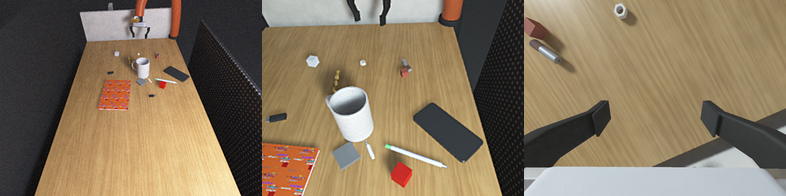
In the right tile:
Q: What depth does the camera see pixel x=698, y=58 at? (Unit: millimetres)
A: 178 millimetres
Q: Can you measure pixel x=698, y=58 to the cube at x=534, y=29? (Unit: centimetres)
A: 25.2 centimetres
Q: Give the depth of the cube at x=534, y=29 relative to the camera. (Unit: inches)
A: 7.2 inches
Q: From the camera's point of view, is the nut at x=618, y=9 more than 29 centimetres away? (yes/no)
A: no
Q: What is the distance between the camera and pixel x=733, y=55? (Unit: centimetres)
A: 17.2 centimetres
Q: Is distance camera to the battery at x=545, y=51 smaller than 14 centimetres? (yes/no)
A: no
